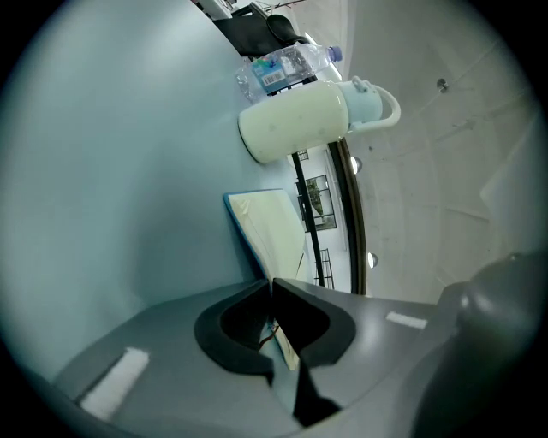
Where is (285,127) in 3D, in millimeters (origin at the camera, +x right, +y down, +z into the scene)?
(18, -104, 131)

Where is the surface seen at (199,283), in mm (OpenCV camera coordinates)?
(-50, 48, 78)

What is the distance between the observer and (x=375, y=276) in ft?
14.311

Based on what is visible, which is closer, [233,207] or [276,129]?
[233,207]

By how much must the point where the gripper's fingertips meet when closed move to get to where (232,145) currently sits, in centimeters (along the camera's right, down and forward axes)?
(-4.9, -13.2, 1.9)

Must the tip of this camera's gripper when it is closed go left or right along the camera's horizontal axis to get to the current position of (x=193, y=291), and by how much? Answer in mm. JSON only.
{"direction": "left", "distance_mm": 61}

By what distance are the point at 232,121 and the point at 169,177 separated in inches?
4.81

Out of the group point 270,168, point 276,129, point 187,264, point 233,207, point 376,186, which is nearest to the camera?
point 187,264

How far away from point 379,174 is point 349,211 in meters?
5.117

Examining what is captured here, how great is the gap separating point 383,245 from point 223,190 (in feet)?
21.623

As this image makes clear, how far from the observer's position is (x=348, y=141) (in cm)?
516.0

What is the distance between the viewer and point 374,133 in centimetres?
320.8

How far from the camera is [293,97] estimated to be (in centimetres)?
11.3

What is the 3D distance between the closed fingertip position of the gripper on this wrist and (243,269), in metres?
0.035

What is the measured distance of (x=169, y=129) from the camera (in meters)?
0.062

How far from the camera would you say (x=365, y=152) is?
4.212m

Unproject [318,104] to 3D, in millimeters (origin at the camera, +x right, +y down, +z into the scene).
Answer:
(54, -123, 110)

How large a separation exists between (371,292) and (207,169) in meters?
5.664

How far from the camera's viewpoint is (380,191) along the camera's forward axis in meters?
3.977

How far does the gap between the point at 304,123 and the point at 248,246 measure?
14.9 centimetres

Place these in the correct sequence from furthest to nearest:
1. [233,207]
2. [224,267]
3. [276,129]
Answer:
1. [276,129]
2. [233,207]
3. [224,267]

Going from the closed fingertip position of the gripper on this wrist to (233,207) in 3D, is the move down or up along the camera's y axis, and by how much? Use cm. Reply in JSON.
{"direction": "up", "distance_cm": 6.1}

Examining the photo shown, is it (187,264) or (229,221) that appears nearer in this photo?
(187,264)

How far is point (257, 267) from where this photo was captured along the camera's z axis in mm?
131

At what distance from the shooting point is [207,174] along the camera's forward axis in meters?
0.091

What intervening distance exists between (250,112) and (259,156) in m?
0.059
